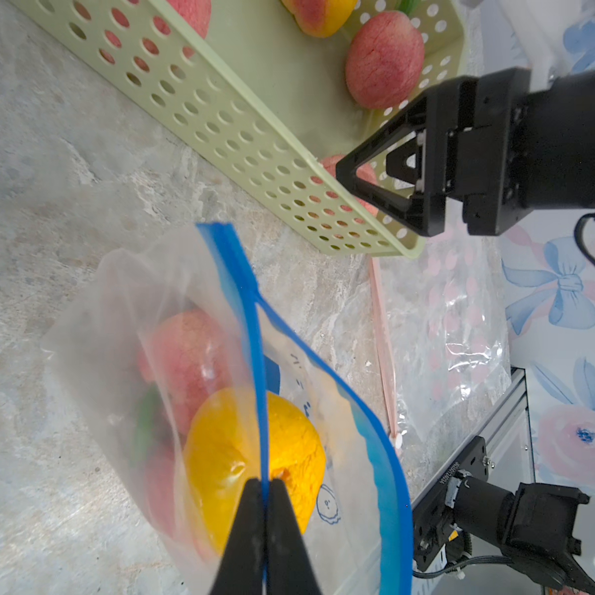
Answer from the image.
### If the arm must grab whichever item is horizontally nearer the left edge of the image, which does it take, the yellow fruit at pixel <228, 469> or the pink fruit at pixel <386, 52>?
the yellow fruit

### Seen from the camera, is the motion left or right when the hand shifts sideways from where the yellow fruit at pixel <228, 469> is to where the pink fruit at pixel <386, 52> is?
right

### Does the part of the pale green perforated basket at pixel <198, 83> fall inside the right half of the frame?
no

